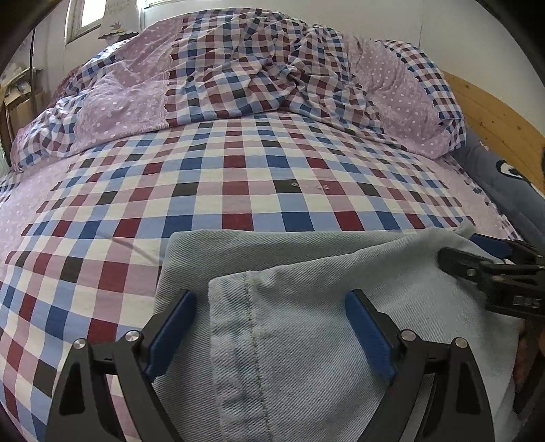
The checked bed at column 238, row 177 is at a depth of 20.8 cm.
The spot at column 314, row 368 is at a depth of 7.8 cm.
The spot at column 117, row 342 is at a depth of 6.1 cm.
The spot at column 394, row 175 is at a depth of 27.6 cm.
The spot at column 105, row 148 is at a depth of 25.9 cm.
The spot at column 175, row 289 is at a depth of 10.6 cm.
